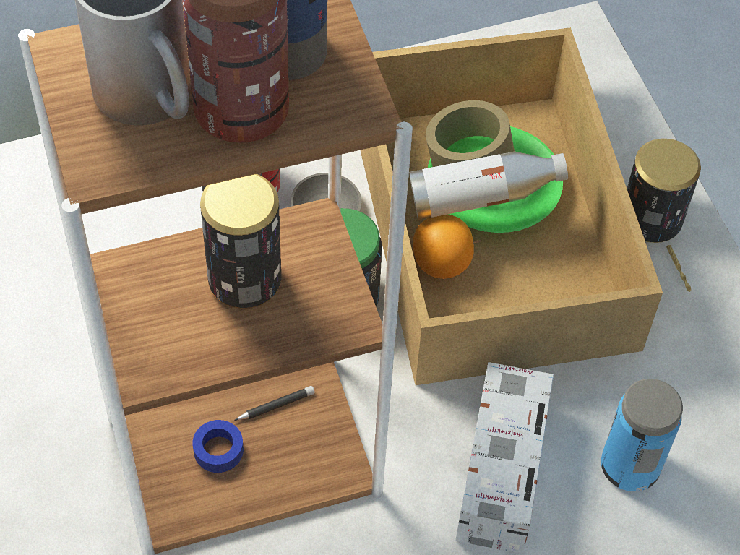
how far away is the mug at [136, 58] from the camera in this shot
Measure in centimetres. No need to be exact.
106

distance from camera to pixel [56, 237] (centimetres)? No need to be exact.
180

distance from camera to pixel [704, 170] (centimetres)? No need to be exact.
283

